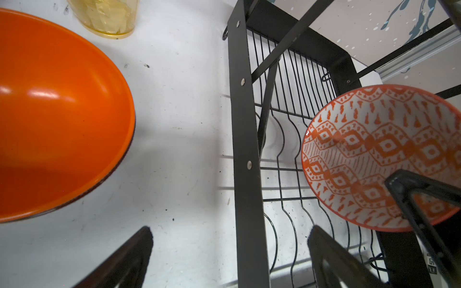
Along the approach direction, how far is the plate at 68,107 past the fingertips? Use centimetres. approx. 7.1 centimetres
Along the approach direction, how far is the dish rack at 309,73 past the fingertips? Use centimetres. approx. 30.7 centimetres
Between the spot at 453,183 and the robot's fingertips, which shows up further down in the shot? the robot's fingertips
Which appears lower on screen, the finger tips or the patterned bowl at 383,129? the finger tips
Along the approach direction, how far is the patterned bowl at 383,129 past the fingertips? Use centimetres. approx. 8.8 centimetres
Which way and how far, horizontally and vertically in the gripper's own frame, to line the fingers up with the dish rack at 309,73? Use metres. right 0.177 metres, up 0.052 metres
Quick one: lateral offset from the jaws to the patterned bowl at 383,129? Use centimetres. right 15.8 centimetres
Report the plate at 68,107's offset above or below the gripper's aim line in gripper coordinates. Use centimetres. up 5.1 centimetres
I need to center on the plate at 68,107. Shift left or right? left
